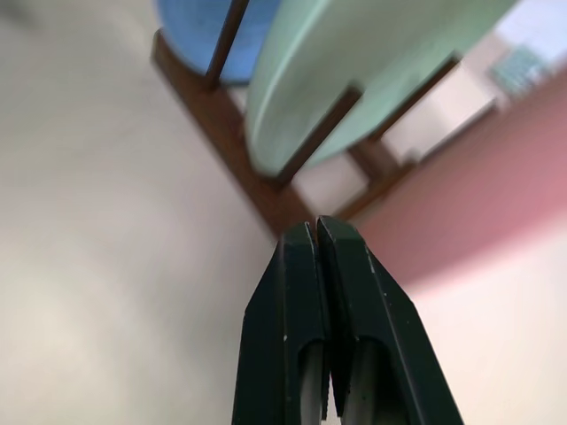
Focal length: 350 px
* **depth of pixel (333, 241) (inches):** 2.9
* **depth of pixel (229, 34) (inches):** 7.5
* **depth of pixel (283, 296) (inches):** 2.5
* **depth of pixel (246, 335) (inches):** 2.4
